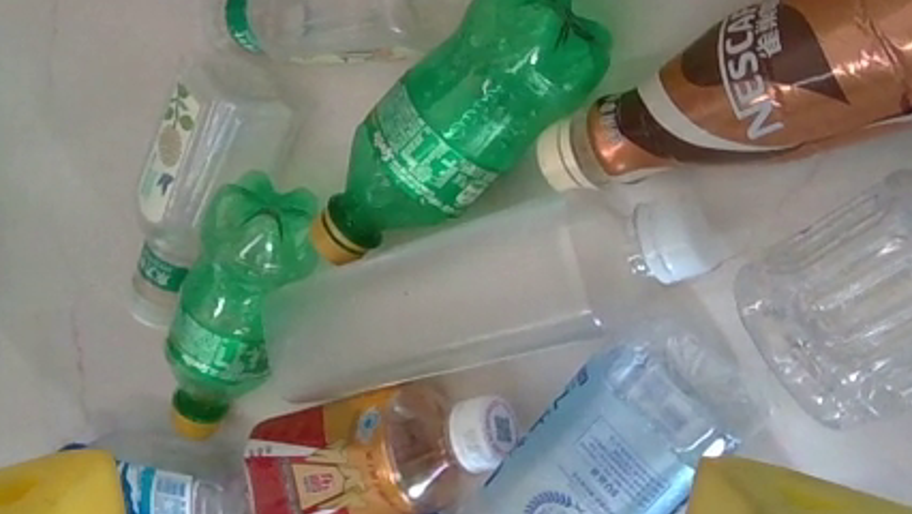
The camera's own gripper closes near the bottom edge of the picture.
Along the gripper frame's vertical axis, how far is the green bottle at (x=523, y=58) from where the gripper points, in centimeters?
down: 2.8 centimeters
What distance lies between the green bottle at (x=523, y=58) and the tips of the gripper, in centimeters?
approximately 25.1 centimeters
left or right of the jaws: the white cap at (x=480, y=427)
right
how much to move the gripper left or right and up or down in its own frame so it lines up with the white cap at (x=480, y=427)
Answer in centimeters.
right: 3.2 centimeters and down: 16.9 centimeters
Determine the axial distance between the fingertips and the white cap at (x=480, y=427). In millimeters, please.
approximately 197 millimeters
